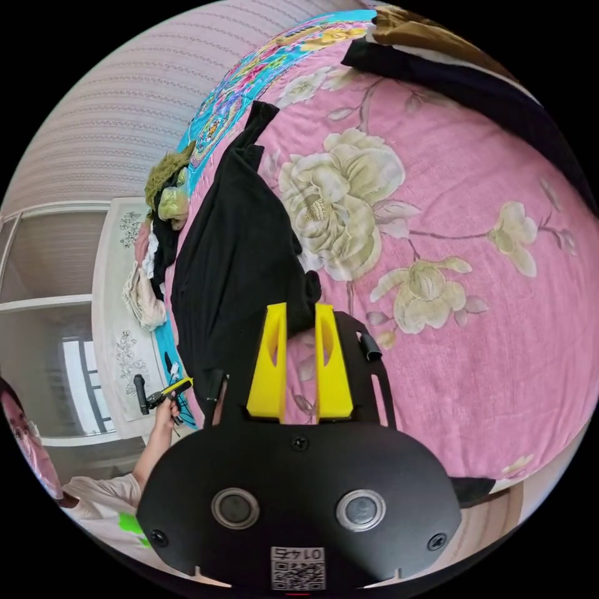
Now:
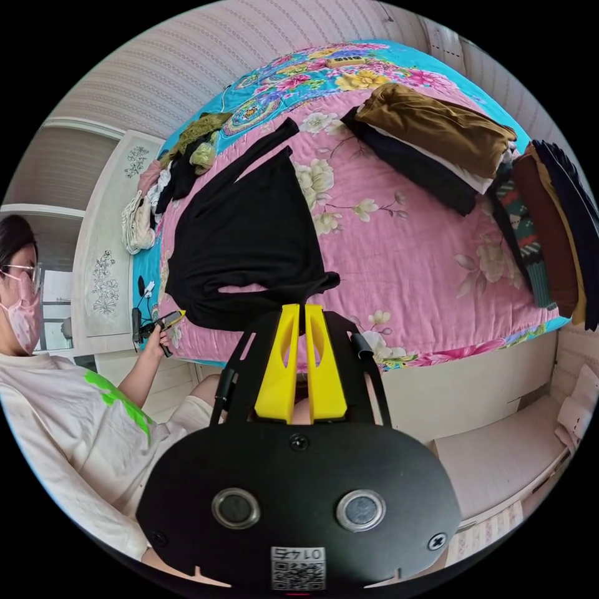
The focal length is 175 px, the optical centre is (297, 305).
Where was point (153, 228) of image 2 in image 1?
[162, 300]
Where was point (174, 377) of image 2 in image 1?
hidden
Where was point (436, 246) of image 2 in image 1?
out of view
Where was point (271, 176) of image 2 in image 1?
[257, 198]
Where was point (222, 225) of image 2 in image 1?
[212, 307]
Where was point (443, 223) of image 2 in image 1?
out of view
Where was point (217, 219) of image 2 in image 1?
[204, 296]
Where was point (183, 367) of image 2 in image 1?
hidden
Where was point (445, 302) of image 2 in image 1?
out of view
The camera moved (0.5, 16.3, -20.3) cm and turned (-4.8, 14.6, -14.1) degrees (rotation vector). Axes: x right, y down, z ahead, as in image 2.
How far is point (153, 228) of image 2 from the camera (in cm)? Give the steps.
In image 1: (162, 300)
Lens distortion: too large to triangulate
Depth ≈ 72.2 cm
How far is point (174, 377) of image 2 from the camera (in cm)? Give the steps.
In image 1: hidden, so can't triangulate
Depth ≈ 112.2 cm
